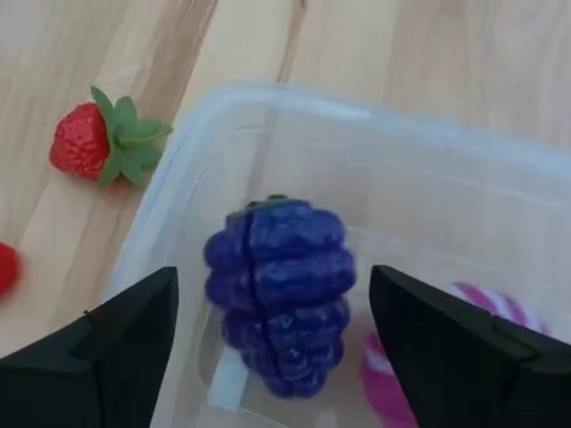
Is the tupperware at <468, 206> to the left of the robot's fingers? True or false?
Answer: False
With this view, which vertical direction should the gripper go to avoid bumping into the pink ball at <386, 397>?
Answer: up
Which is true of the tupperware at <468, 206> compared with the pink ball at <386, 397>: it is farther from the camera, or it is closer to the camera?
Answer: farther
Quick question: does the pink ball at <386, 397> need to move left to line up with the motionless gripper? True or false?
Answer: True
is the pink ball at <386, 397> down or up from the tupperware at <468, 206> in the photo? one word answer
Answer: down
